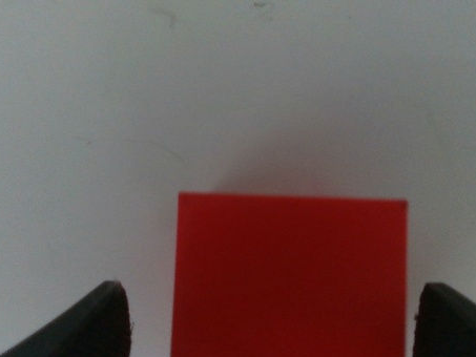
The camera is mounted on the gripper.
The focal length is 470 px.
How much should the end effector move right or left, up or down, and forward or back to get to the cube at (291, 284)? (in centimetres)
right 0.3 centimetres; up 1.3 centimetres; back 0.8 centimetres
